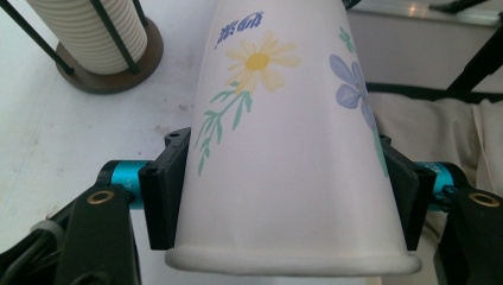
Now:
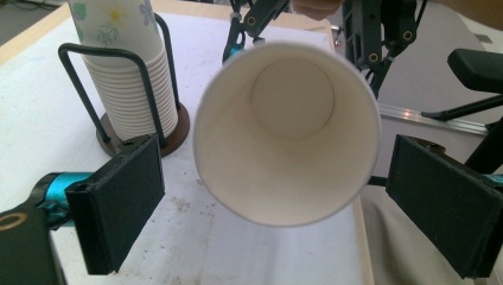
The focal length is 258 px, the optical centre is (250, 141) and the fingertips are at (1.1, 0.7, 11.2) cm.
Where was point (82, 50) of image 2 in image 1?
out of view
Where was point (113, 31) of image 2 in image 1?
out of view
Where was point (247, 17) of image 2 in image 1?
out of view
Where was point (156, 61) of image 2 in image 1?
out of view
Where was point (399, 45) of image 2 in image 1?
out of view
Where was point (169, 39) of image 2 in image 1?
out of view
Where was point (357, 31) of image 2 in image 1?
out of view
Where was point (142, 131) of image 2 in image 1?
[106, 56]
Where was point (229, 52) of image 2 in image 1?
out of view
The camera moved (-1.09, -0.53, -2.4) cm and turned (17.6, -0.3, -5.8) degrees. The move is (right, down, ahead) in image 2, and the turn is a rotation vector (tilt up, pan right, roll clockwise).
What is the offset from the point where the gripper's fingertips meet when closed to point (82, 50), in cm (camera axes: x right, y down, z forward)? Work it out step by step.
Same point in image 1: out of view, so can't triangulate
Estimated depth ≈ 19.6 cm
Right of the camera ≈ -12.9 cm
Down from the camera ≈ -7.0 cm
Offset = (right, down, depth) - fingertips = (-12.9, -7.0, 19.6) - (1.1, 0.7, 11.2) = (-14.0, -7.7, 8.4) cm
Would closing now pinch that exact spot? no
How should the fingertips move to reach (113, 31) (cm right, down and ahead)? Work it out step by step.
Same point in image 1: out of view, so can't triangulate
Estimated depth ≈ 19.6 cm
Right of the camera ≈ -10.5 cm
Down from the camera ≈ -8.5 cm
Offset = (right, down, depth) - fingertips = (-10.5, -8.5, 19.6) - (1.1, 0.7, 11.2) = (-11.6, -9.2, 8.4) cm
Would closing now pinch that exact spot? no
